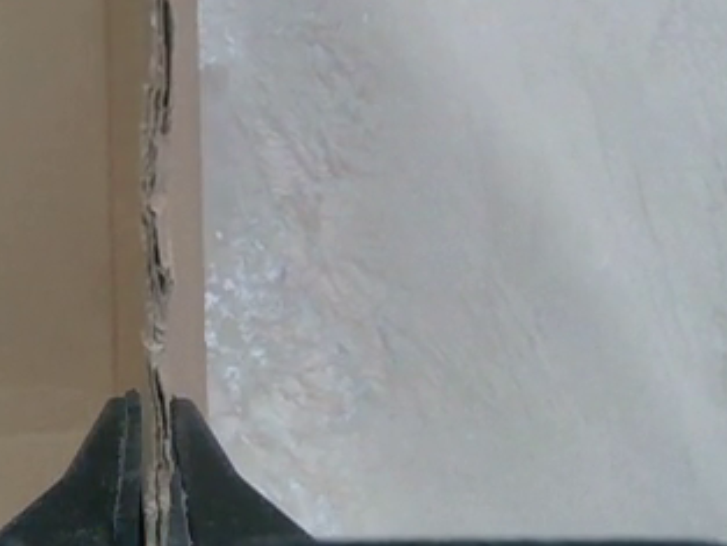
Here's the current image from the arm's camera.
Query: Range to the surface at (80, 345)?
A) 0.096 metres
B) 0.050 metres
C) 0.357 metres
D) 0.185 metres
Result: C)
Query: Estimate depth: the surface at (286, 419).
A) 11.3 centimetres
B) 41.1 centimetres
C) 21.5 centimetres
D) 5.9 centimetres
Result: B)
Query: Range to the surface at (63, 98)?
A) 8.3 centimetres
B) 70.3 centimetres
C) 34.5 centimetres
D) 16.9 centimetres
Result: C)
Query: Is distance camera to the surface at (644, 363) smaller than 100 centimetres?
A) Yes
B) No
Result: A)
